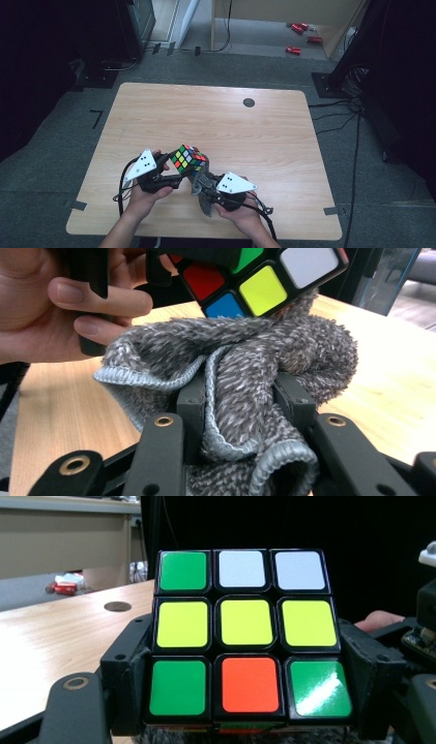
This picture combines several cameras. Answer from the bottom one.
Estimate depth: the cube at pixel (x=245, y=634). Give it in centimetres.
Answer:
~9.1 centimetres
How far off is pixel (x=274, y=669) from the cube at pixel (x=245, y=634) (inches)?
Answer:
~0.6 inches
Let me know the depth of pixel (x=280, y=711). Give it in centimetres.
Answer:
~8.0 centimetres
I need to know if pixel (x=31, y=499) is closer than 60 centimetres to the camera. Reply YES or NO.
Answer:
NO
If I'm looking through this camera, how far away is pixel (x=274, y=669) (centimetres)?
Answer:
~8.6 centimetres
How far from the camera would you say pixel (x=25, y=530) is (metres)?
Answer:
~1.335 metres
